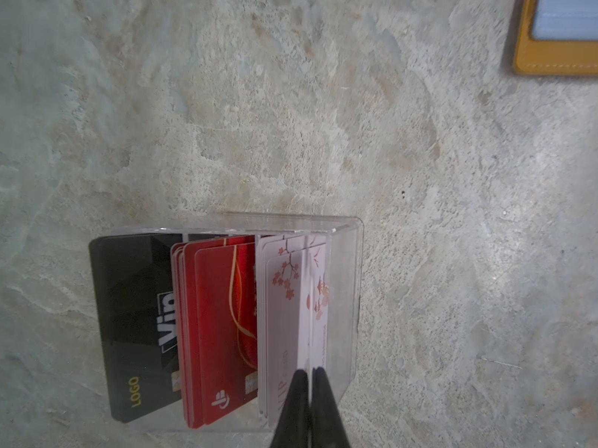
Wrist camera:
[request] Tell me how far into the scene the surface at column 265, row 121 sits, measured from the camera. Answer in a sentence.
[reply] The surface at column 265, row 121 lies at roughly 6.4 inches from the camera.
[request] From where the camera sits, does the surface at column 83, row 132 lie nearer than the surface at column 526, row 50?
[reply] no
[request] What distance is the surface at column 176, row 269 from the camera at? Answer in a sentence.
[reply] In this image, the depth of the surface at column 176, row 269 is roughly 4.4 inches.
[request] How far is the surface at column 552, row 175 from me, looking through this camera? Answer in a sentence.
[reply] The z-distance from the camera to the surface at column 552, row 175 is 5.2 inches.
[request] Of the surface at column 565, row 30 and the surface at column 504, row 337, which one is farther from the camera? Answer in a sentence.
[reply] Checking the surface at column 504, row 337 against the surface at column 565, row 30, the farther from the camera turns out to be the surface at column 504, row 337.
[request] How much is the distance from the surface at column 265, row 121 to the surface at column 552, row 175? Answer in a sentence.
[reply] Measured point to point, the surface at column 265, row 121 and the surface at column 552, row 175 are 6.5 inches apart.
